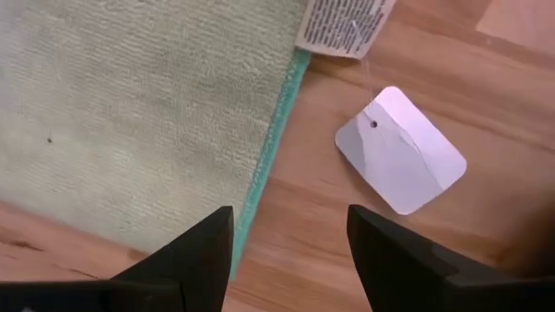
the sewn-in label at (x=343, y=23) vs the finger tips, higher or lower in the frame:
Higher.
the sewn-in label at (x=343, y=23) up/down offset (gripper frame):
2.6 inches up.
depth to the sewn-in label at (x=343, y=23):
4.4 inches.
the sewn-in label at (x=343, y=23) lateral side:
Right.
